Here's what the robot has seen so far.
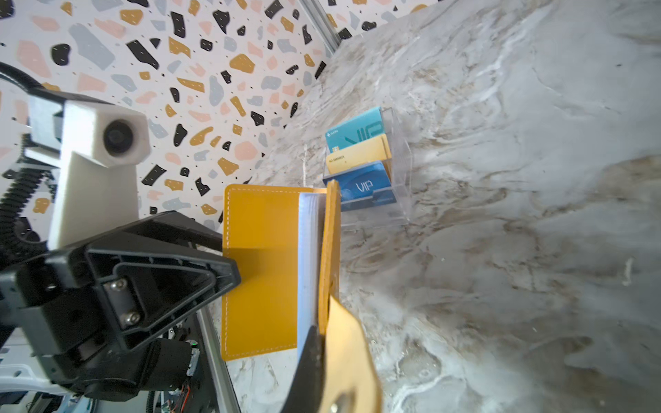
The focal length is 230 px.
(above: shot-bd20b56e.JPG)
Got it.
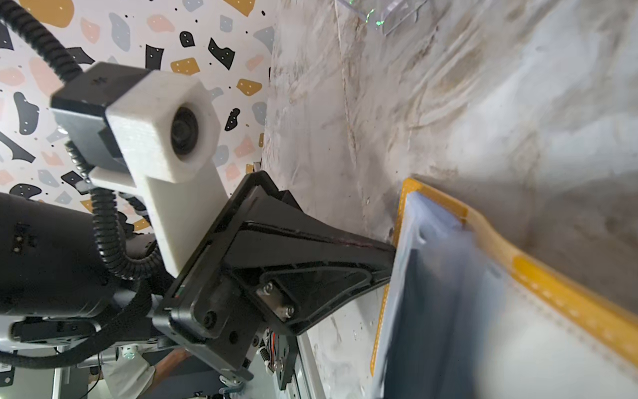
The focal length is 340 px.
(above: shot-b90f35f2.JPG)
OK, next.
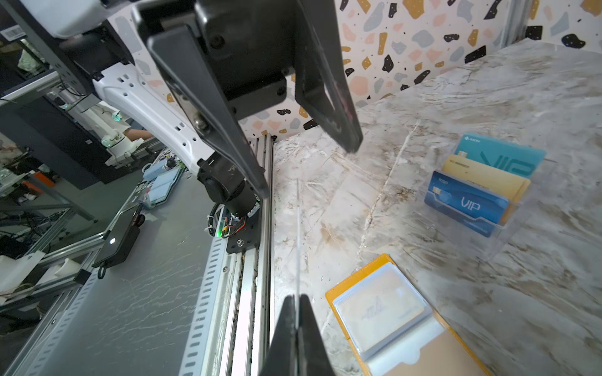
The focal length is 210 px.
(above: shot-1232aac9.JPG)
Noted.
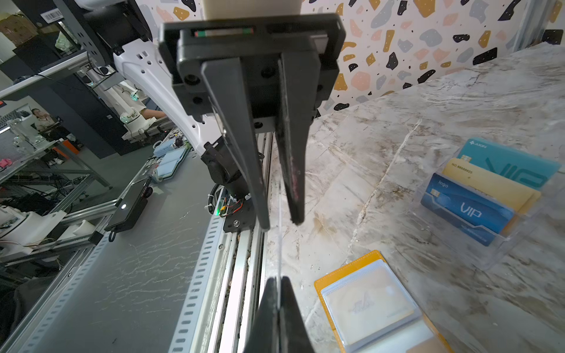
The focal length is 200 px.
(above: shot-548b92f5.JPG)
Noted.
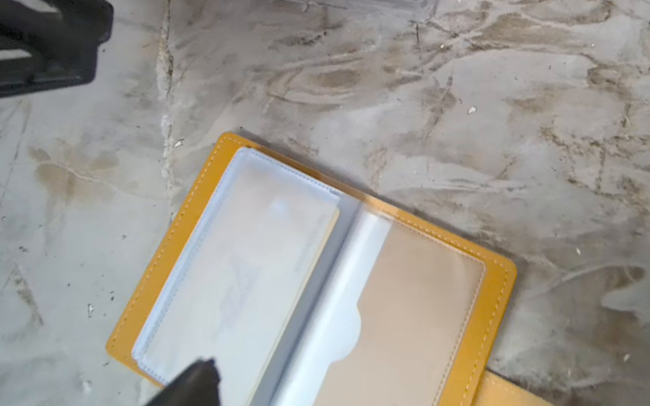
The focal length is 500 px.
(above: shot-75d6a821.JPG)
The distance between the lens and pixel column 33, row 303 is 30.0 centimetres.
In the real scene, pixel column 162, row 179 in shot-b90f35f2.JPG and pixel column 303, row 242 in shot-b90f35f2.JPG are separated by 6.5 centimetres, point to point.
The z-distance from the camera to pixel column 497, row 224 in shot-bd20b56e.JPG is 20.6 centimetres.
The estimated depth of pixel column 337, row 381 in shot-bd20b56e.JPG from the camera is 6.4 centimetres.
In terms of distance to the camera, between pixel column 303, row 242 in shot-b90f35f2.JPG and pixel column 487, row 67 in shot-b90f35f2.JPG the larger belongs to pixel column 303, row 242 in shot-b90f35f2.JPG.
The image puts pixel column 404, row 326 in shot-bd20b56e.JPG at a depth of 21.2 centimetres.
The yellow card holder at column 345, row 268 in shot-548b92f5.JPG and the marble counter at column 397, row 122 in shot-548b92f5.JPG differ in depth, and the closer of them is the yellow card holder.
